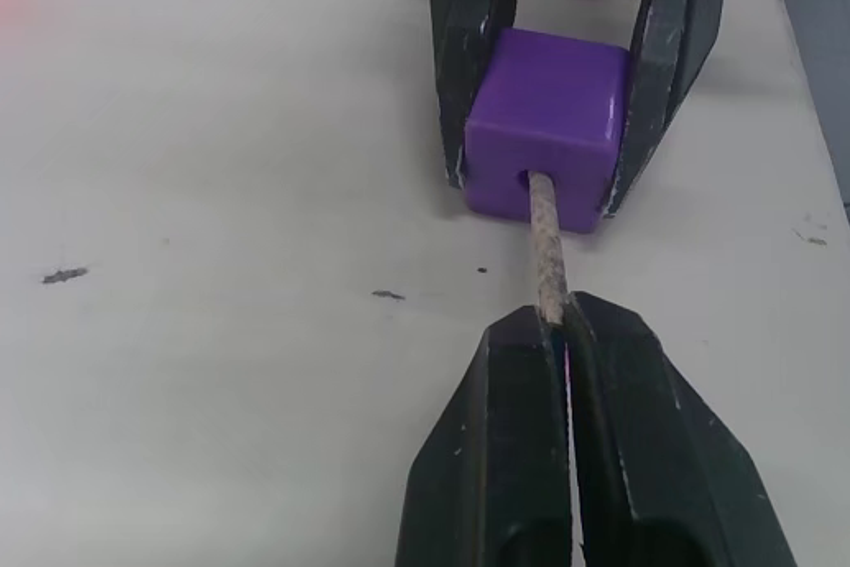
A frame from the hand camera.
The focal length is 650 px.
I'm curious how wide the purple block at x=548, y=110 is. ~2.9cm.
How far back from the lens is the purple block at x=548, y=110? ~12.5cm.
